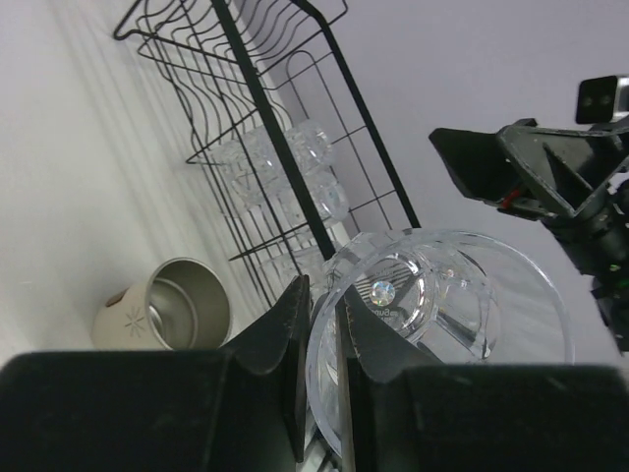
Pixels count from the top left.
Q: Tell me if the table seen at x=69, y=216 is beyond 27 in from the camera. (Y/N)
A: N
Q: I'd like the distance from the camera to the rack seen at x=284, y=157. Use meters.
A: Approx. 0.344 m
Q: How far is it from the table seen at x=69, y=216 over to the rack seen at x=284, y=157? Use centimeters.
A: Approx. 18.6 cm
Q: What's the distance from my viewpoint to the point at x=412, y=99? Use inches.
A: Approx. 27.4 in
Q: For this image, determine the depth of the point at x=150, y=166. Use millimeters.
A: Approx. 406 mm
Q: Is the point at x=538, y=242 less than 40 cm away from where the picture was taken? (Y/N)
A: N
